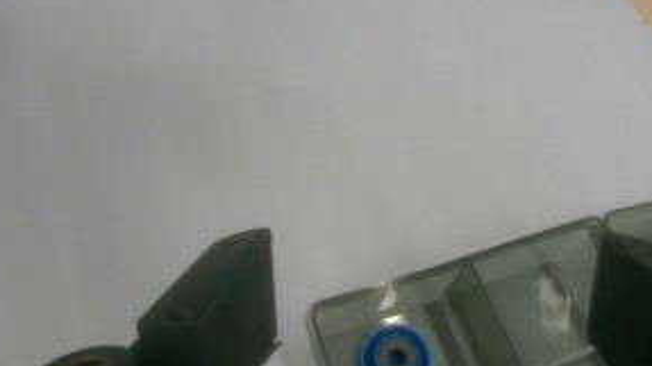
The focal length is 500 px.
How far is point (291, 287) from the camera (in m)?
0.219
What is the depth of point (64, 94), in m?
0.248
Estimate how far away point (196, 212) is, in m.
0.229
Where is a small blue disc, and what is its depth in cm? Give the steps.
Location: (396, 360)
Edge pixels: (362, 360), (430, 360)
Apparent size = 430 - 362 = 68 px
Real size ~ 2.8 cm
Depth = focal length * real size / apparent size = 500 * 2.8 / 68 = 20.6 cm
